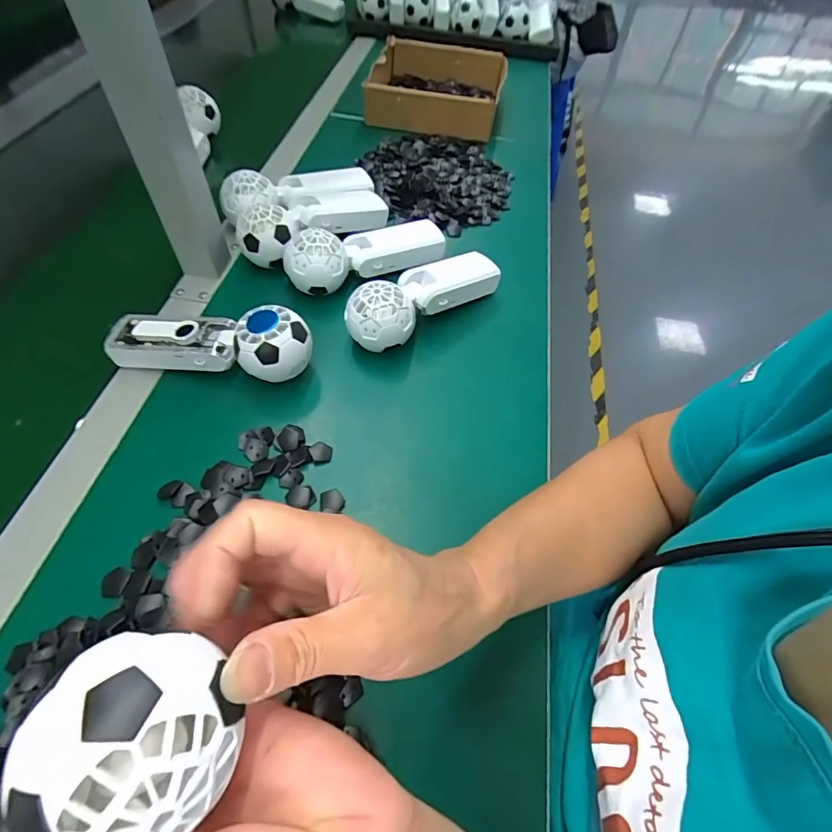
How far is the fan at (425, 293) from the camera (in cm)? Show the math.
Edge pixels: (346, 327), (500, 270)
True size ≈ 16.1 cm
Size in pixels = √((500 − 346)² + (327 − 270)²) = 164 px
Focal length ≈ 460 px
Depth = focal length × true size ÷ size in pixels = 460 × 16.1 ÷ 164 = 45.2 cm
